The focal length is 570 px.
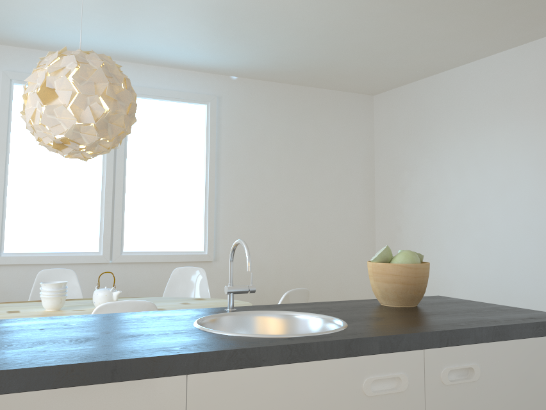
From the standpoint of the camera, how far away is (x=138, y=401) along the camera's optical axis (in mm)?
1098

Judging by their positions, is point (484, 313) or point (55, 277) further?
point (55, 277)

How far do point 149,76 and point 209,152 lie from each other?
90cm

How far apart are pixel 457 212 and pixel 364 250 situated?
129 cm

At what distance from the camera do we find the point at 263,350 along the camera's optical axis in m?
1.22

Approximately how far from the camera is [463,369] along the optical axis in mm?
1480

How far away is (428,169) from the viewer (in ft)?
18.1

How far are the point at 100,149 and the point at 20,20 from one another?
5.27 feet

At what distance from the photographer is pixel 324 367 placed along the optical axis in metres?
1.28

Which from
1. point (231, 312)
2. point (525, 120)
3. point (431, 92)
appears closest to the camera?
point (231, 312)

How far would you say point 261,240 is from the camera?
5.63 m

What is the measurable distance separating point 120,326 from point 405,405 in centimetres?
72

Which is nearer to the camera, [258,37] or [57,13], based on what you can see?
[57,13]

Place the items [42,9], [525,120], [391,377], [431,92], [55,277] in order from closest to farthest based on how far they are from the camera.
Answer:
[391,377] → [42,9] → [55,277] → [525,120] → [431,92]

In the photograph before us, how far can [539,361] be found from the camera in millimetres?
1586

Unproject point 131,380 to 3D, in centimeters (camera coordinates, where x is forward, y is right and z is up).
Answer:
(109, -27, -33)

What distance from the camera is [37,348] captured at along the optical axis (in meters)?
1.17

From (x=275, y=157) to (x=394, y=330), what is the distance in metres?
4.39

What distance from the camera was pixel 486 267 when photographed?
4.86 metres

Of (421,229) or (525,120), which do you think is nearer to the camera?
(525,120)

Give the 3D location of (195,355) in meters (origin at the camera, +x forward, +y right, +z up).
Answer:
(1.15, -0.16, -0.30)

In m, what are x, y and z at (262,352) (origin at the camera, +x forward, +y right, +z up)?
(1.22, -0.02, -0.31)

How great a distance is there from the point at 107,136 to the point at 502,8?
2.74 m
